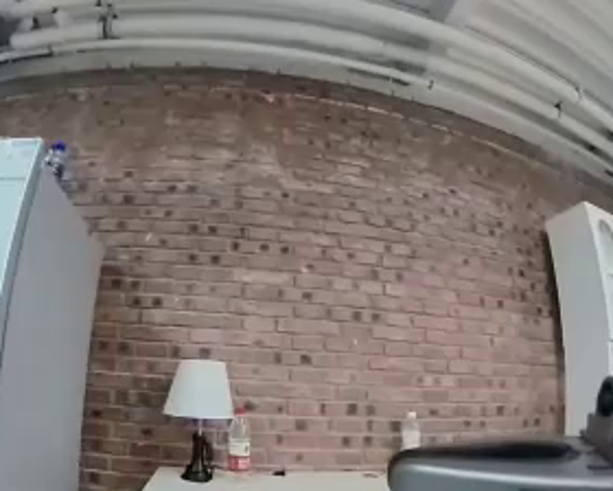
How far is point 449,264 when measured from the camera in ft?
4.799

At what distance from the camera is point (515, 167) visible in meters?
1.893

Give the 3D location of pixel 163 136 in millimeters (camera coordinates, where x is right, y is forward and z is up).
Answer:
(-578, 1347, 484)

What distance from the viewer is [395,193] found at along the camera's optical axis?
152.5 cm

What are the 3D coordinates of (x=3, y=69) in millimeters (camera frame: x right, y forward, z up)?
(-1485, 1303, 1072)

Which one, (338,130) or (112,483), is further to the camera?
(338,130)

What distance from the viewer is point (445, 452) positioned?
0.131 m

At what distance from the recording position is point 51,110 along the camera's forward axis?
1286mm

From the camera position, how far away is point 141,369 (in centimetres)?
95.0

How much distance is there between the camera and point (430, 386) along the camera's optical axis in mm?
1215

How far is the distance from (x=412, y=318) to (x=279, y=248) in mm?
589

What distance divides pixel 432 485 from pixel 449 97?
82.54 inches

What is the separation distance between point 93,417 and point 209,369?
0.478 m

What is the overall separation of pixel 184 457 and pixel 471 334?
1.243m

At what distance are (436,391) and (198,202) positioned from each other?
1.180 metres

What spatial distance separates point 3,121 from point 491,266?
2.379 meters

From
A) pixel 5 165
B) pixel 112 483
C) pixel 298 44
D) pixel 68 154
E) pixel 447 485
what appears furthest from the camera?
pixel 298 44

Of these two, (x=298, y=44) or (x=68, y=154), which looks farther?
(x=298, y=44)

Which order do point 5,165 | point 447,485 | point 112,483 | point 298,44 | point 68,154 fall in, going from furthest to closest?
point 298,44
point 68,154
point 112,483
point 5,165
point 447,485

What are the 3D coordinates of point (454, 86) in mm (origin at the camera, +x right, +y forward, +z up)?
(780, 1756, 848)

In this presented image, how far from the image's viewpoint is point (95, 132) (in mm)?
1283

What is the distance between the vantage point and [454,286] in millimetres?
1426

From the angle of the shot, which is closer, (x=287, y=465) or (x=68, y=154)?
(x=287, y=465)
